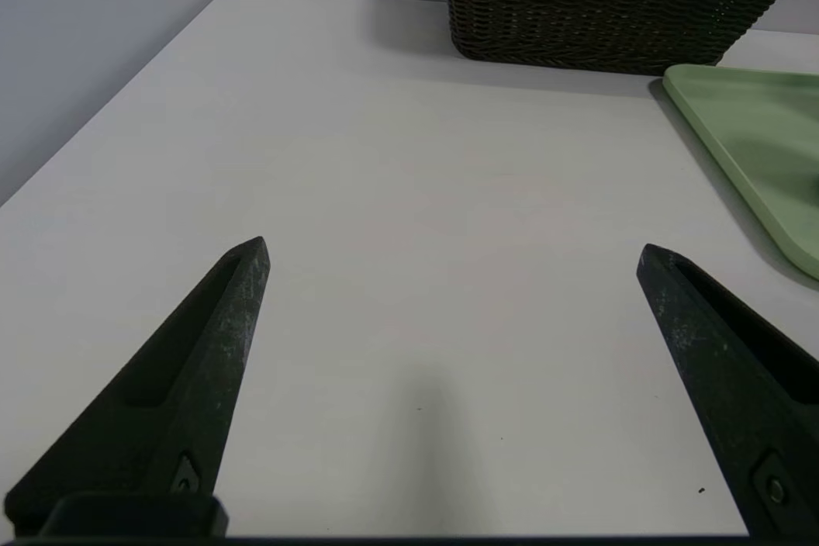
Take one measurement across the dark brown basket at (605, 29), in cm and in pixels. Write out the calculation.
Physical size ≈ 23.8 cm
Opposite edges: (451, 31), (744, 31)
Apparent size = 744 − 451 = 293 px
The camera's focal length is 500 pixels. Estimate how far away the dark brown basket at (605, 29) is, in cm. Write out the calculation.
Depth = focal length × physical size ÷ apparent size = 500 × 23.8 ÷ 293 = 40.6 cm
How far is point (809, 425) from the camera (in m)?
0.07
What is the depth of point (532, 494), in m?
0.17
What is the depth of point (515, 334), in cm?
22.5
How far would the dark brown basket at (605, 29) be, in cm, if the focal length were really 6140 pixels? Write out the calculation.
Depth = focal length × physical size ÷ apparent size = 6140 × 23.8 ÷ 293 = 498.7 cm
